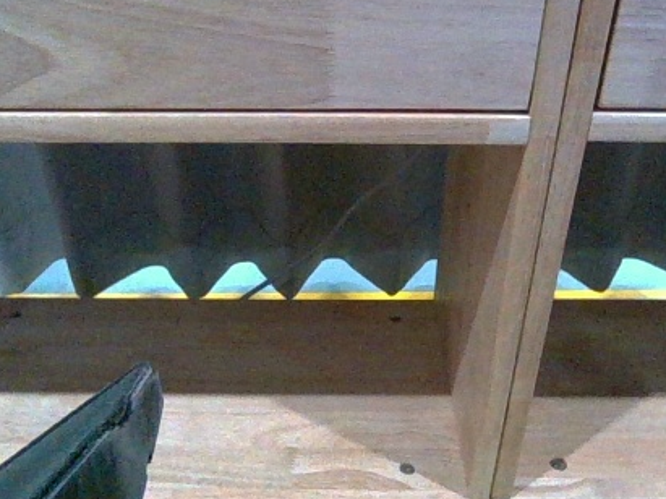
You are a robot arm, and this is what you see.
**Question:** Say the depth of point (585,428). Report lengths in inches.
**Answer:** It's 24.9 inches away.

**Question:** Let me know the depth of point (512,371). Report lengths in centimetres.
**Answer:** 48.8 centimetres.

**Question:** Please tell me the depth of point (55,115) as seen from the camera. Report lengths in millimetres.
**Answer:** About 378 millimetres.

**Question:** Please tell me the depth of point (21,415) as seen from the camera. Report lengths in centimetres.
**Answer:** The depth is 66.4 centimetres.

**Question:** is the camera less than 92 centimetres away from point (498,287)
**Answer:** Yep

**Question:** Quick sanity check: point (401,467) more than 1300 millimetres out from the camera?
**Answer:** Nope

